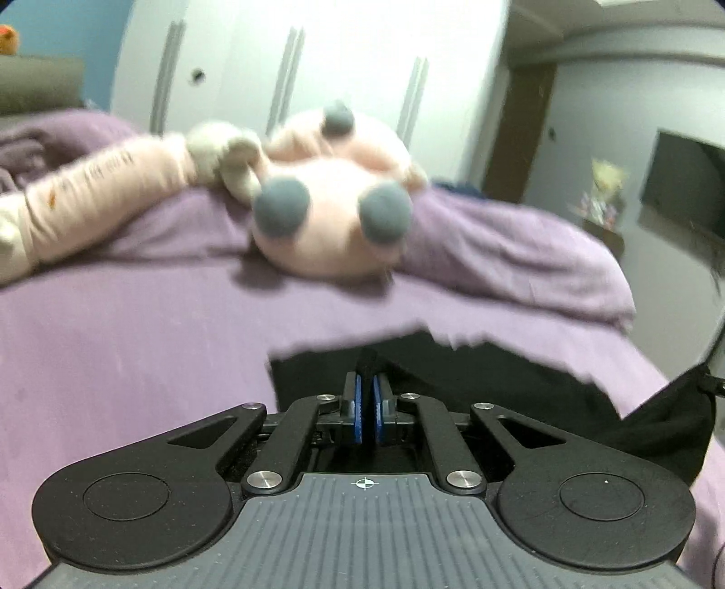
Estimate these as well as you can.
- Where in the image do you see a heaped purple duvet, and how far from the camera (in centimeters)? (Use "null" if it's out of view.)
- (521, 254), 66 cm
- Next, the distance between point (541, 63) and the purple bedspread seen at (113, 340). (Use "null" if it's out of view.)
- approximately 399 cm
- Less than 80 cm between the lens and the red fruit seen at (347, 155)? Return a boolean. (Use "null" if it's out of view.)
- null
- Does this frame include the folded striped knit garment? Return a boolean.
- false
